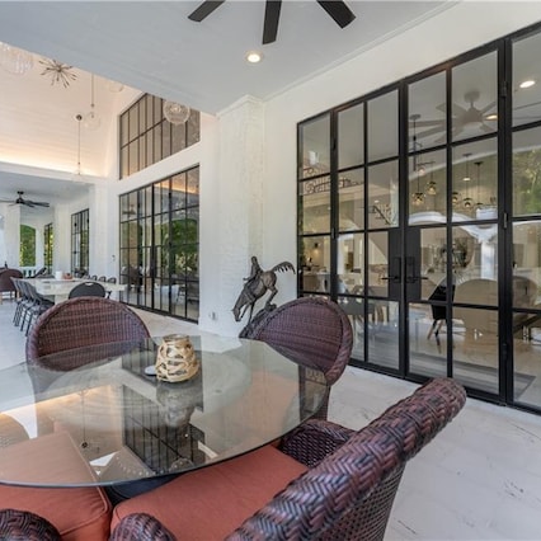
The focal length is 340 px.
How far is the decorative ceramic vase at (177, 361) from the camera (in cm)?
143.2
